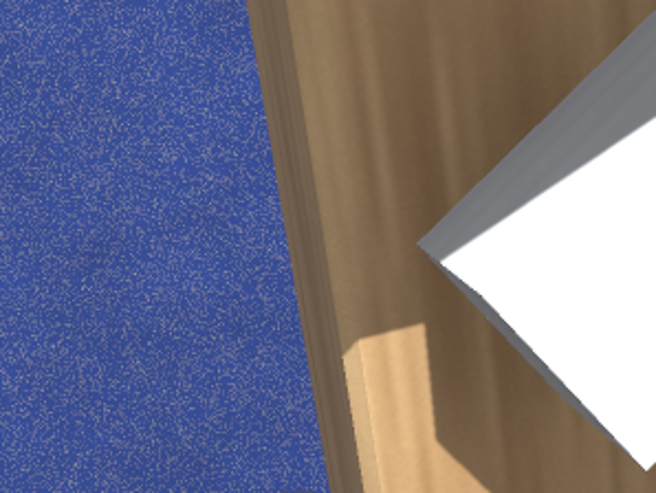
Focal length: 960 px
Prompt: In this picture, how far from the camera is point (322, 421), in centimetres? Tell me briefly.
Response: The z-distance from the camera to point (322, 421) is 15.8 cm.

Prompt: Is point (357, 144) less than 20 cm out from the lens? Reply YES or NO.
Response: YES

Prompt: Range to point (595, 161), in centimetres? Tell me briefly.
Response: The distance from the camera to point (595, 161) is 11.1 cm.

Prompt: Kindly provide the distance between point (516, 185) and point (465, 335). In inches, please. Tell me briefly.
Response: Between point (516, 185) and point (465, 335), the distance is 0.9 in.

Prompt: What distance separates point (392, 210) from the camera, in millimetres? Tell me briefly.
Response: The estimated depth of point (392, 210) from the camera is 124 mm.

